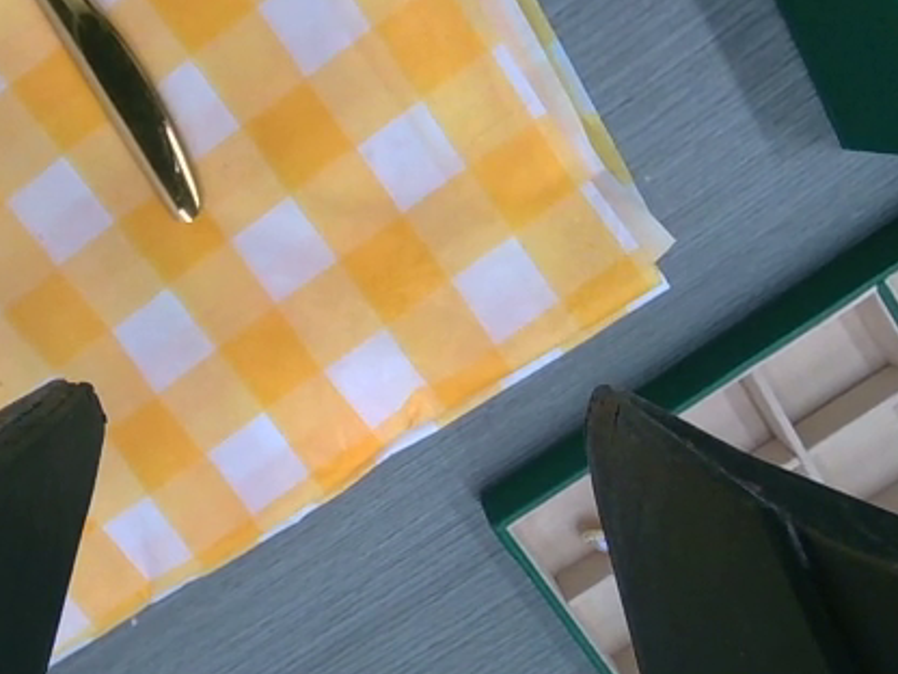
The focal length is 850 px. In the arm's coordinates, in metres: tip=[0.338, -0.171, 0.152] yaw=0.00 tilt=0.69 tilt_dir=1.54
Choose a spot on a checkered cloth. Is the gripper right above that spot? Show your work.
Checkered cloth: pixel (417, 227)
Where the gripper would land: (336, 278)
Error right in the image ≈ 0.027 m
Error up in the image ≈ 0.016 m
Image right, in the arm's axes = (cos(yaw), sin(yaw)) = (cos(0.00), sin(0.00)) = (1.000, 0.000)
Image up, in the arm's axes = (-sin(yaw), cos(yaw)) = (0.000, 1.000)
Move = error right · image right + error up · image up = 0.027 · (1.000, 0.000) + 0.016 · (0.000, 1.000) = (0.027, 0.016) m
Goal = tip + move = (0.338, -0.171) + (0.027, 0.016) = (0.365, -0.155) m
Distance to move = √(0.027² + 0.016²) = 0.031 m
Lined up (within 0.02 m)? 0.031 ≥ 0.02, so no
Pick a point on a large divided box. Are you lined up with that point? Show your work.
Large divided box: pixel (888, 383)
Where the gripper would land: (336, 278)
Error right in the image ≈ 0.187 m
Error up in the image ≈ -0.037 m
Image right, in the arm's axes = (cos(yaw), sin(yaw)) = (cos(0.00), sin(0.00)) = (1.000, 0.000)
Image up, in the arm's axes = (-sin(yaw), cos(yaw)) = (0.000, 1.000)
Move = error right · image right + error up · image up = 0.187 · (1.000, 0.000) + (-0.037) · (0.000, 1.000) = (0.187, -0.037) m
Goal = tip + move = (0.338, -0.171) + (0.187, -0.037) = (0.525, -0.208) m
Distance to move = √(0.187² + (-0.037)²) = 0.191 m
Lined up (within 0.02 m)? 0.191 ≥ 0.02, so no
